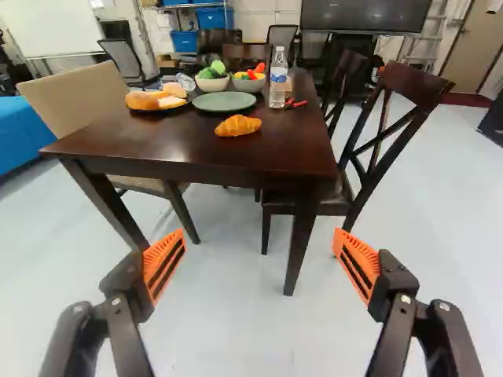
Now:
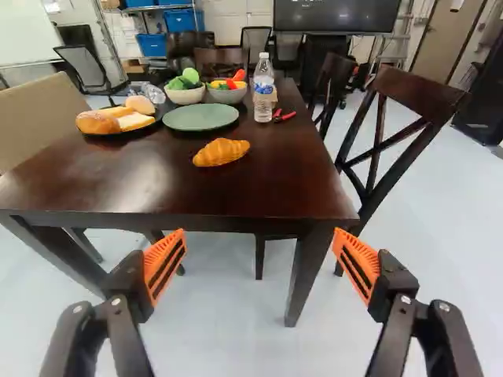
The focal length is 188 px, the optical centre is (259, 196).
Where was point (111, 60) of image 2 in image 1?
[146, 55]
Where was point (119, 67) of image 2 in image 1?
[152, 61]
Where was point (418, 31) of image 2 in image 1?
[451, 33]
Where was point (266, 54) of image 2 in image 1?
[282, 47]
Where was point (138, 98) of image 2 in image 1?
[173, 84]
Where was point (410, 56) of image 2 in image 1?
[441, 58]
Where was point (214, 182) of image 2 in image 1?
[229, 147]
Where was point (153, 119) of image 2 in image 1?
[185, 101]
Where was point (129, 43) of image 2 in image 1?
[163, 39]
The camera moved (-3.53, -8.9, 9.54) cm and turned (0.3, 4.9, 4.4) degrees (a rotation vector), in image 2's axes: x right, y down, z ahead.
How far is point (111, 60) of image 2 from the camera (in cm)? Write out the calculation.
In image 1: (146, 55)
Lens distortion: small
Corrected for the turn = (146, 55) rotated by (-0.3, -4.9, -4.4) degrees = (112, 58)
Disparity in y = 58 - 60 = -2 px, too small to triangulate
Depth: about 362.3 cm
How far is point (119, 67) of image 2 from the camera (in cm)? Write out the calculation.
In image 1: (152, 61)
Lens distortion: small
Corrected for the turn = (152, 61) rotated by (-0.3, -4.9, -4.4) degrees = (119, 64)
Disparity in y = 64 - 67 = -3 px, too small to triangulate
Depth: about 349.5 cm
